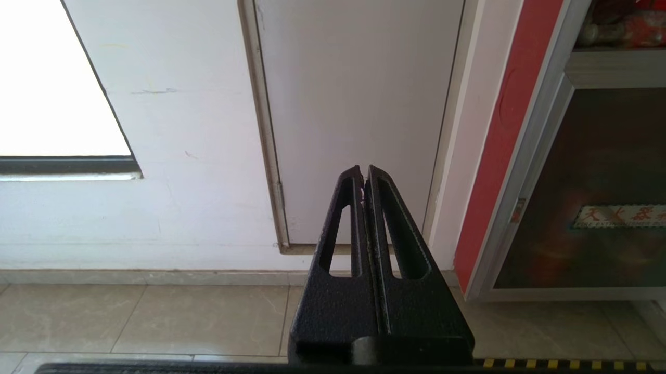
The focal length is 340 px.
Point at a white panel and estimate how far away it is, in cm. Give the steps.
Pixel: (359, 104)
Opposite edges: (272, 121), (442, 121)
Size in the image = 442 - 272 = 170 px
Real size: about 51.1 cm
Distance = focal length * real size / size in the image = 340 * 51.1 / 170 = 102.2 cm
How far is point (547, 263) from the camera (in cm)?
105.3
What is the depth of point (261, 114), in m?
1.01
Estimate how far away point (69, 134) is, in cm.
114.9
